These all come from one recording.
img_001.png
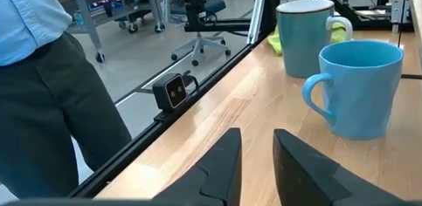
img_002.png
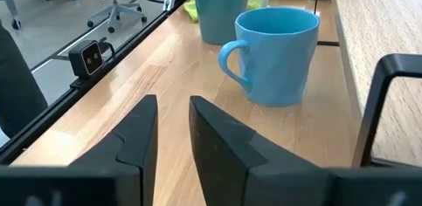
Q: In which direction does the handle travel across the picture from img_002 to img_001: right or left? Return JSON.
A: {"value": "right"}
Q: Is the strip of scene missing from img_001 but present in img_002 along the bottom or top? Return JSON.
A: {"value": "bottom"}
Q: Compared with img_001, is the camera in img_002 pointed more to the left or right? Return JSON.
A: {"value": "right"}
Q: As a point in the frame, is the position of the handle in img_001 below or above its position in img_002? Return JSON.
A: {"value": "below"}
